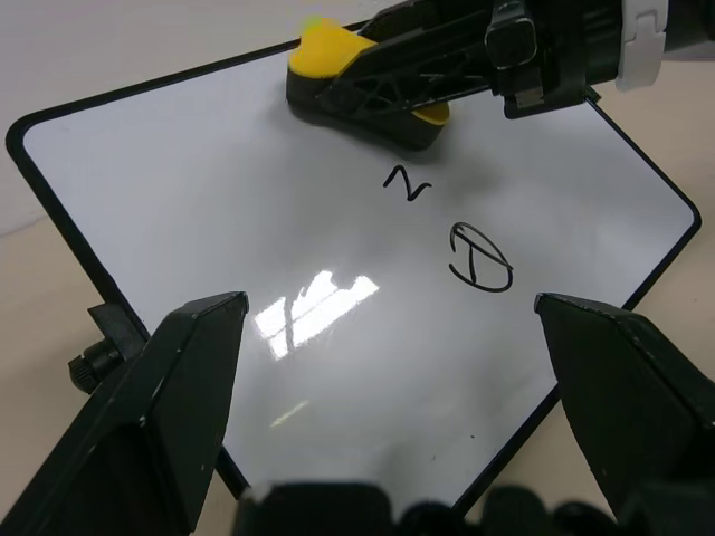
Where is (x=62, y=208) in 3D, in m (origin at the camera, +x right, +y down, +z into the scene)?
(-0.099, -0.021, 0.147)

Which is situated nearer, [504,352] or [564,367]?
[564,367]

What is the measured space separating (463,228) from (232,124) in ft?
0.36

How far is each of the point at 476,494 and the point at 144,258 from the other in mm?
138

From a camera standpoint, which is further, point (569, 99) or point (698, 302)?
point (698, 302)

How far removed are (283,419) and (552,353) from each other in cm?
8.4

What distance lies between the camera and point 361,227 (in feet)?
0.60

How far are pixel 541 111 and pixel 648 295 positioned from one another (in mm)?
121

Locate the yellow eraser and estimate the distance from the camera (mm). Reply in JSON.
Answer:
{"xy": [335, 61], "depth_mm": 175}

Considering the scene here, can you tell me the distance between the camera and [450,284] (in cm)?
18.3

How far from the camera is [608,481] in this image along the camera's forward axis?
0.08m

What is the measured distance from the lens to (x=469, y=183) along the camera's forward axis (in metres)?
0.21

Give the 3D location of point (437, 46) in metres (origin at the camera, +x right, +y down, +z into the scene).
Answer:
(0.027, -0.077, 0.150)

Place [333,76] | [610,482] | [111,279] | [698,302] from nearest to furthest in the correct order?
[610,482], [111,279], [333,76], [698,302]

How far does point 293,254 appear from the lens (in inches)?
6.58

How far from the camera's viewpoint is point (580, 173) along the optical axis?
0.24m

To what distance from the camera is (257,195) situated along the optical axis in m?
0.17

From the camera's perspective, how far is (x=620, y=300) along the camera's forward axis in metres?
0.21
